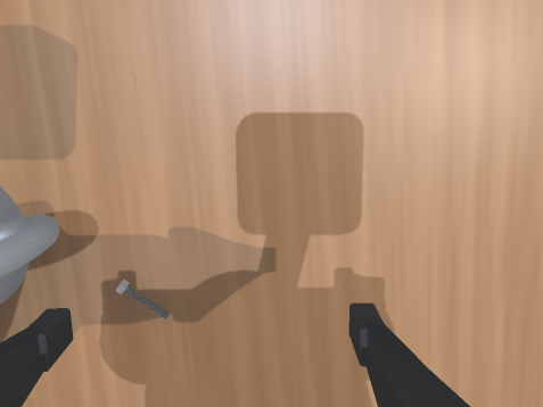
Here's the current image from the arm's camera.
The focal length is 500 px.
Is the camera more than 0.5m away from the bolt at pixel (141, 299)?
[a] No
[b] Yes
[a] No
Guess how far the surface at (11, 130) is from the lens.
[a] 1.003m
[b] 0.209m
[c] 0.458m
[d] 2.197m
[b] 0.209m
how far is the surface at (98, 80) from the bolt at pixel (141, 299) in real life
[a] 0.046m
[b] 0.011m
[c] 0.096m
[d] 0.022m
[c] 0.096m
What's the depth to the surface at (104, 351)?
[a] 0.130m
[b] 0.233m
[b] 0.233m
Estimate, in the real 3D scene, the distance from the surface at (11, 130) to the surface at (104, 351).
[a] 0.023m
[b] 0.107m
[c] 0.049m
[b] 0.107m
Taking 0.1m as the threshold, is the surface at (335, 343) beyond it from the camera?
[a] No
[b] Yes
[b] Yes
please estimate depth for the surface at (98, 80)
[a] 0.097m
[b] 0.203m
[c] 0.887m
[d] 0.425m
[b] 0.203m
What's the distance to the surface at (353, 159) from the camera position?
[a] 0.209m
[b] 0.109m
[a] 0.209m
